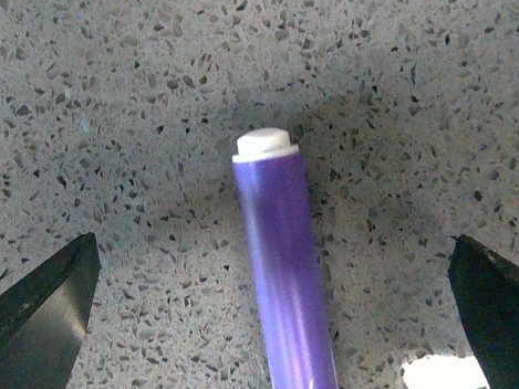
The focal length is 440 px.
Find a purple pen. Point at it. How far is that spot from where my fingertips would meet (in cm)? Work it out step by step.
Where the fingertips would meet: pixel (269, 253), depth ≈ 10.2 cm
Purple pen: pixel (284, 275), depth ≈ 9.8 cm
Forward = object depth - fingertip depth = 9.8 - 10.2 = -0.4 cm
Right of the fingertips ≈ 0.3 cm
Down from the fingertips ≈ 0.4 cm
Distance = sqrt(forward^2 + right^2 + down^2) = sqrt((-0.4)^2 + 0.3^2 + 0.4^2) = 0.6 cm
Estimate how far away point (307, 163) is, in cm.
10.9
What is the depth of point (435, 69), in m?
0.10
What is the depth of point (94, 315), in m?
0.12
